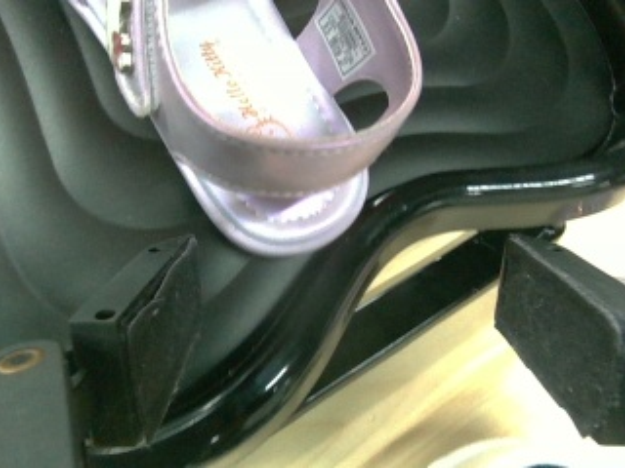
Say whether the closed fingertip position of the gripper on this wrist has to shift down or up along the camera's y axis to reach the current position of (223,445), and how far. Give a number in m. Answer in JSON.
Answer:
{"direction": "down", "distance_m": 0.047}

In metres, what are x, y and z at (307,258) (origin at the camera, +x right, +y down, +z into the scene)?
(-0.002, 0.007, 0.130)

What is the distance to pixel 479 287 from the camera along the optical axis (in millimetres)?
236

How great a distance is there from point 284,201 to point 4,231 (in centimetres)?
8.1

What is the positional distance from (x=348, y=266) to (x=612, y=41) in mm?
162

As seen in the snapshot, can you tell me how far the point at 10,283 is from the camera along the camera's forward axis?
0.12m

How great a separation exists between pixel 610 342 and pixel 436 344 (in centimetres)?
16.6

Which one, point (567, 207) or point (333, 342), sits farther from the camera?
point (567, 207)

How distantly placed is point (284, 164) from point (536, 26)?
159mm

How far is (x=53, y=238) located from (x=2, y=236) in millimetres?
14

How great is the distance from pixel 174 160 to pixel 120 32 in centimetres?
4.8

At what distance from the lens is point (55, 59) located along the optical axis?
0.437 ft

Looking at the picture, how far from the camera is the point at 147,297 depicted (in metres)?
0.07

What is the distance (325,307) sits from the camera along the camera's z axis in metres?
0.12

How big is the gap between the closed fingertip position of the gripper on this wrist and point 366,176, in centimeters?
3.4

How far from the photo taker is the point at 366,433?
0.20 meters

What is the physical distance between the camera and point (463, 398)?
0.689 ft

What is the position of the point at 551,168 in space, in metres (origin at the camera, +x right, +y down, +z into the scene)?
(0.088, -0.024, 0.156)

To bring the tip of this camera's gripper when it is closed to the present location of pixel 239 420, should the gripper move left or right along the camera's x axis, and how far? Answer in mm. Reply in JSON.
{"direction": "left", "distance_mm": 28}

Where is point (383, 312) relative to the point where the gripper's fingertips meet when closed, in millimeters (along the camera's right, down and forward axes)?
(29, 35, 113)

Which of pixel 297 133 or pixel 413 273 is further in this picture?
pixel 413 273

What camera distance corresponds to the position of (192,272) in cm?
9.1

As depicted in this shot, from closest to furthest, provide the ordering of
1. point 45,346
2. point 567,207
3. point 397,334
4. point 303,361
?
point 45,346 → point 303,361 → point 567,207 → point 397,334

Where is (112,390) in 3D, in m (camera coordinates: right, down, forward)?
(-0.031, 0.025, 0.065)

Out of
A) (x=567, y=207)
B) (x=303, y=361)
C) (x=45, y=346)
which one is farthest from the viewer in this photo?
(x=567, y=207)

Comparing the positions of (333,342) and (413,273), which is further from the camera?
(413,273)

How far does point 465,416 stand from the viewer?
20.6cm
